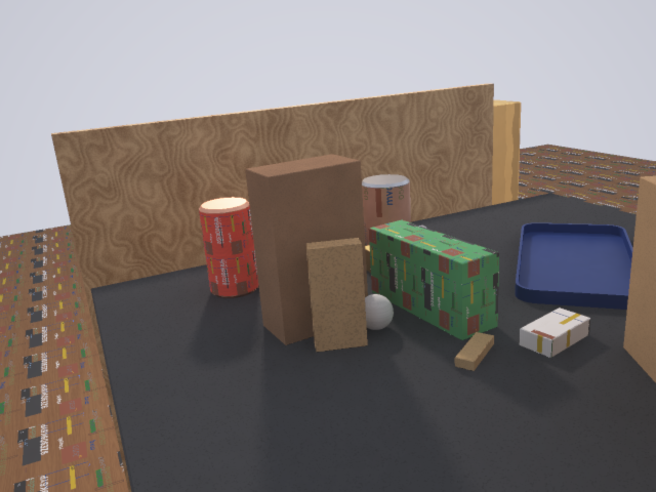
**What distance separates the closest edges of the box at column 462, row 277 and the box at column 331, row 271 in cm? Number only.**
7.8

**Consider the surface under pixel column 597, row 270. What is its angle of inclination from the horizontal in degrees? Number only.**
0

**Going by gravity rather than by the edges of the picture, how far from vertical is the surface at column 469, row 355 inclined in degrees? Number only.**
88

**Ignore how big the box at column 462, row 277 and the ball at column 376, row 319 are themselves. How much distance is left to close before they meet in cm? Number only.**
3.4

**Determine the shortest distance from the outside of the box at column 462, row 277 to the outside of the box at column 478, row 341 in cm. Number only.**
0.9

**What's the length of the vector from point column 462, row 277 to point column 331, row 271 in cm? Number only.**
13.5

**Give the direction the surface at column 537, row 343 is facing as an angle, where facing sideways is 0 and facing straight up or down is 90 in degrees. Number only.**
0

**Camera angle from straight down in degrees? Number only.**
71

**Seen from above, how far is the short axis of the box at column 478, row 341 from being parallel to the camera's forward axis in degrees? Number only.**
57

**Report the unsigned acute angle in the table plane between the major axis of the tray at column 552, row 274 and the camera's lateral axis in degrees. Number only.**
71

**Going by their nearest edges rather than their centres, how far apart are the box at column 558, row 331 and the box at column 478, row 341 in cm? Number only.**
2.5

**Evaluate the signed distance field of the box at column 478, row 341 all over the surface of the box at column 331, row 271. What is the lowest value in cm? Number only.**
9.8

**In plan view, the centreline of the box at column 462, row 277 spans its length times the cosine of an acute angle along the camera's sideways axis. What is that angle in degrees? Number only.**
59

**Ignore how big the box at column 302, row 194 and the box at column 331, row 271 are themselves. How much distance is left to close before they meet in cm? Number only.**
1.6

